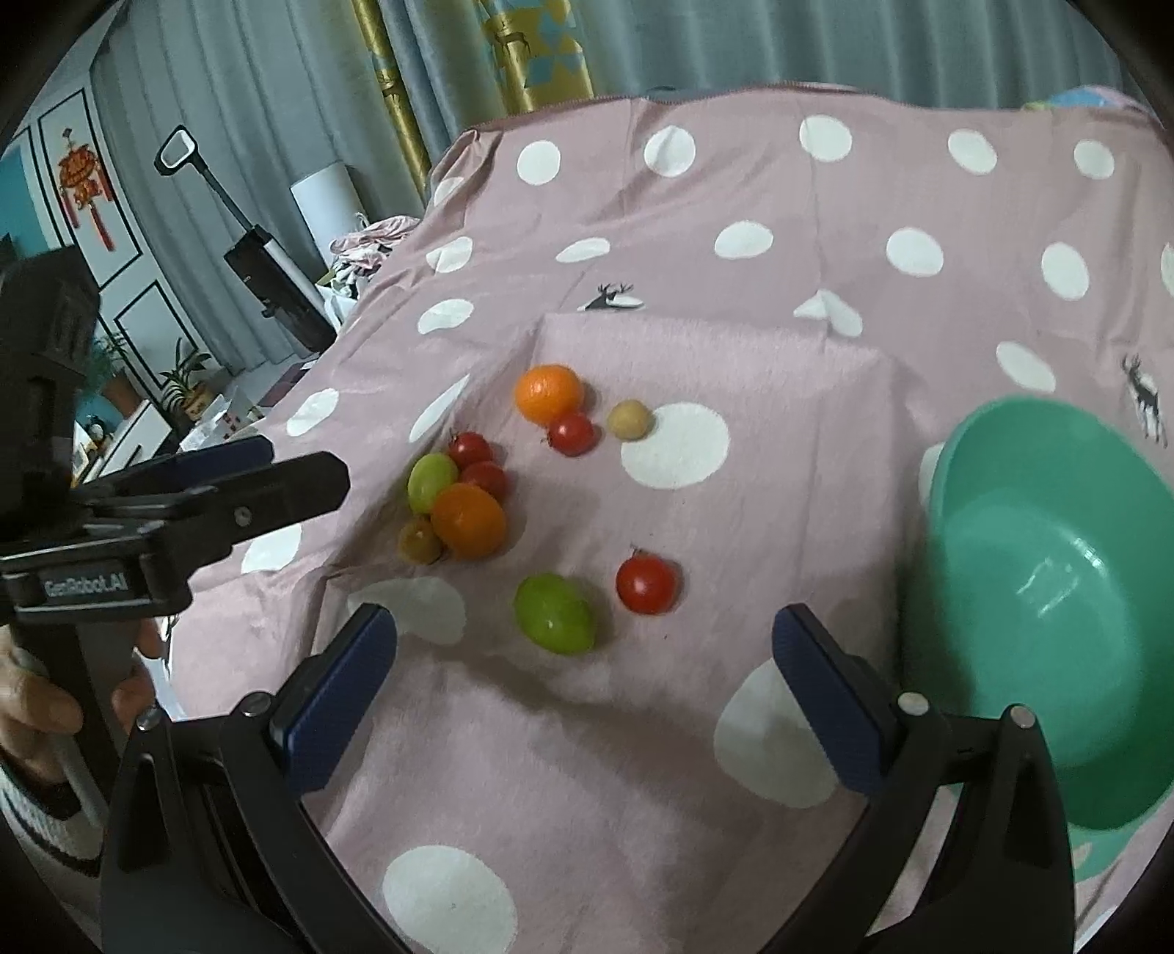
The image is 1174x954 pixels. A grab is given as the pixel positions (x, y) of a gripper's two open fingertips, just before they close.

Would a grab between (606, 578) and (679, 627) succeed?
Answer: Yes

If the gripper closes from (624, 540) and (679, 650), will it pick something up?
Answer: Yes

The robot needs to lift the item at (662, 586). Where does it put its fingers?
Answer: [[604, 587], [693, 600]]

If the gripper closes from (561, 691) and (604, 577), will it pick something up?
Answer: No

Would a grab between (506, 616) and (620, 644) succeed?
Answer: Yes

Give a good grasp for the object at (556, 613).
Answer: [[514, 655], [607, 597]]

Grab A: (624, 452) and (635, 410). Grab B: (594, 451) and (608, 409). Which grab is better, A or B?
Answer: A

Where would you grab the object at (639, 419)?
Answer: [[602, 420], [658, 441]]

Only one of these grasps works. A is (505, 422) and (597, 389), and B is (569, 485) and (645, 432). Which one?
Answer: A

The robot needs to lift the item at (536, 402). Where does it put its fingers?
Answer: [[527, 440], [599, 396]]

